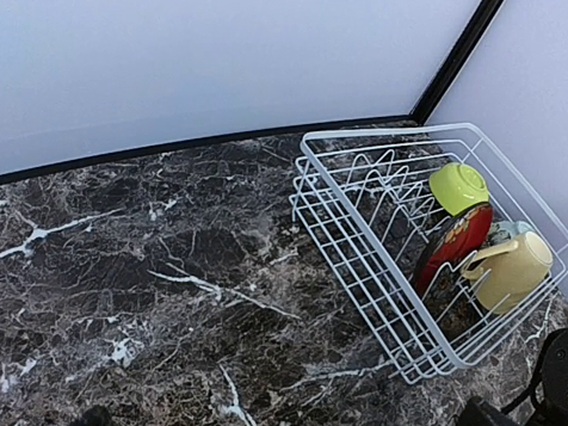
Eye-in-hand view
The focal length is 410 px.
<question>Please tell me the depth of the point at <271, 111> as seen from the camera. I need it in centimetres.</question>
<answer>64.7 centimetres.</answer>
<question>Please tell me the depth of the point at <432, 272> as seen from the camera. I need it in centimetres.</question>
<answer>43.3 centimetres.</answer>
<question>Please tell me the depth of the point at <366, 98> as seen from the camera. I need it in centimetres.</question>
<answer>76.0 centimetres.</answer>
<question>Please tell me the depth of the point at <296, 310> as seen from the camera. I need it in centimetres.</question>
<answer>44.3 centimetres.</answer>
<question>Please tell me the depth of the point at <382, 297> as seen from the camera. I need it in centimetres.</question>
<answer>48.2 centimetres.</answer>
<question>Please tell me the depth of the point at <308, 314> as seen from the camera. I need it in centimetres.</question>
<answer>44.6 centimetres.</answer>
